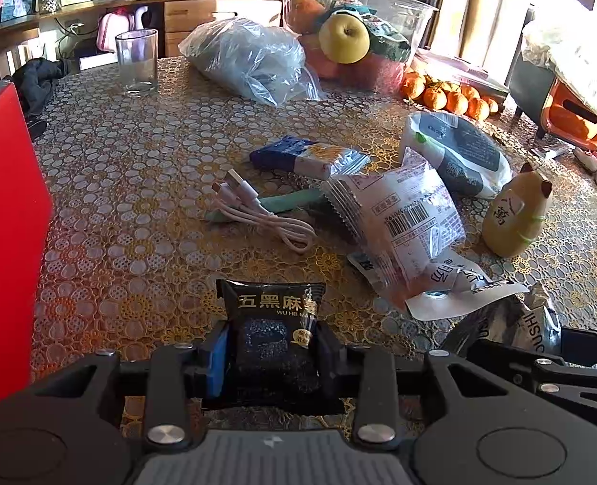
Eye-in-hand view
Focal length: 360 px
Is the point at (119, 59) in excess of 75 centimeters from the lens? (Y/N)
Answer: N
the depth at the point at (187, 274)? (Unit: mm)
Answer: The z-distance from the camera to the point at (187, 274) is 211 millimeters.
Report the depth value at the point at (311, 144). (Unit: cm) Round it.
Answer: The camera is separated from the point at (311, 144) by 29 centimeters.
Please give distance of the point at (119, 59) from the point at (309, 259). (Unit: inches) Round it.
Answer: The actual distance between the point at (119, 59) and the point at (309, 259) is close to 13 inches.
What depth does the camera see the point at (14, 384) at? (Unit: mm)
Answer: Relative to the camera, the point at (14, 384) sits at a depth of 124 millimeters.
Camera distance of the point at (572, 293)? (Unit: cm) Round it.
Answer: The point at (572, 293) appears at a camera distance of 25 centimeters.
